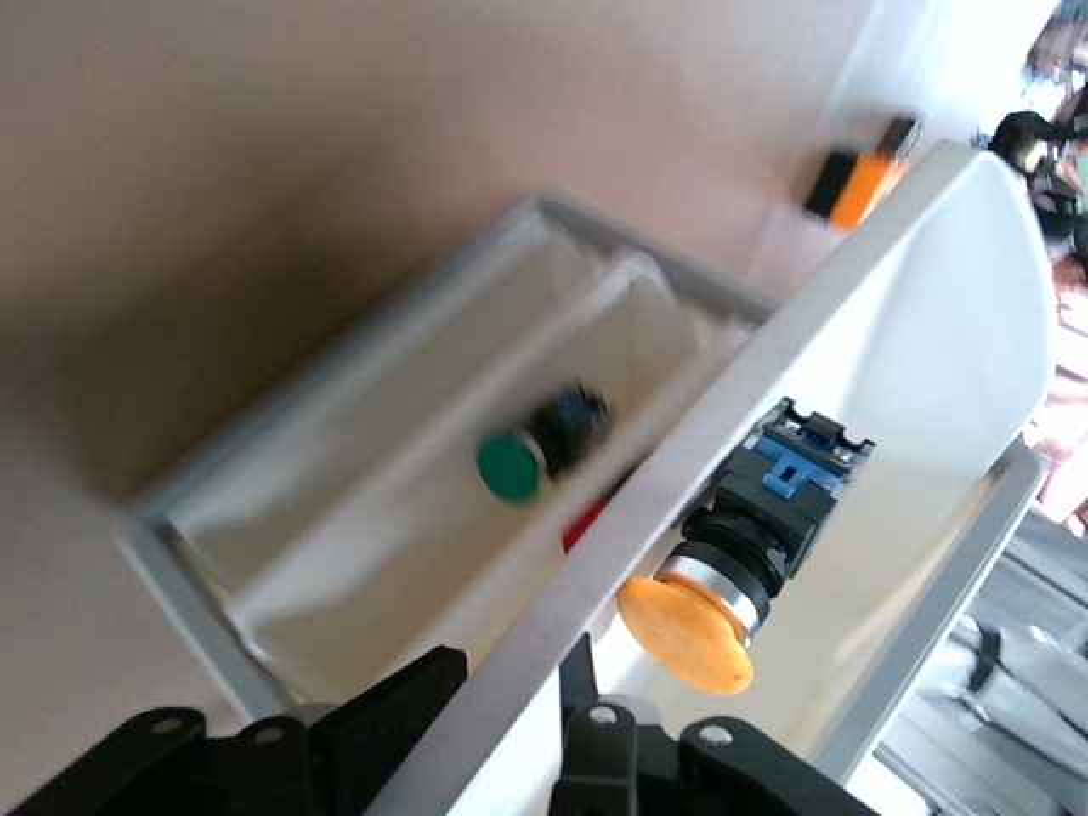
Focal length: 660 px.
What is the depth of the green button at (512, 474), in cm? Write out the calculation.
True size ≈ 3.6 cm
Endpoints: (493, 436), (525, 500)
Size in pixels = √((525 - 493)² + (500 - 436)²) = 72 px
Distance = focal length × true size / size in pixels = 660 × 3.6 / 72 = 33.0 cm
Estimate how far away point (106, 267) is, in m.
0.24
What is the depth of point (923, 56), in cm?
76.4
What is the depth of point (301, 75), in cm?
25.4
